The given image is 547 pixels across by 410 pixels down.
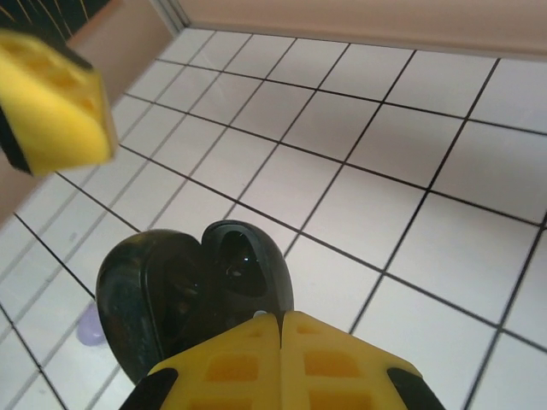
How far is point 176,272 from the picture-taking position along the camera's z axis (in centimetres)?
8.5

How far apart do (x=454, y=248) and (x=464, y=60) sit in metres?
0.253

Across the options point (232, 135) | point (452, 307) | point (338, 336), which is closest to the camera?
point (338, 336)

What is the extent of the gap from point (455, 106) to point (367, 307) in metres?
0.254

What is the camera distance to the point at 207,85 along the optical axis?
584mm

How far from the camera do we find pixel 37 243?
1.755ft

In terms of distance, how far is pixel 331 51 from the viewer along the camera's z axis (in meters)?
0.510

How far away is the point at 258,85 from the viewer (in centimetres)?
53.2

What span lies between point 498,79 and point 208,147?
1.244 feet

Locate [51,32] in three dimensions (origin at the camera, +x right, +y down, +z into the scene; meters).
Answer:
(-0.401, -0.320, 0.605)

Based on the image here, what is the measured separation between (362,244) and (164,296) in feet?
0.945

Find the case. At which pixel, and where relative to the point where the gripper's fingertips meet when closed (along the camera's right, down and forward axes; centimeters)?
(184, 295), offset (-2.5, -1.2, -0.7)

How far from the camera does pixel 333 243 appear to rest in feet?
1.167

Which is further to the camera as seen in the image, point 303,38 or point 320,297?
point 303,38

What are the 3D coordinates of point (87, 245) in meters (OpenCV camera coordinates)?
(-0.272, 0.054, 0.491)

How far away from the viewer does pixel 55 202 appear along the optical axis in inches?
22.61

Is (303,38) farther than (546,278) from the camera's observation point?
Yes

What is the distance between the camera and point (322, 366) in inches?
2.74
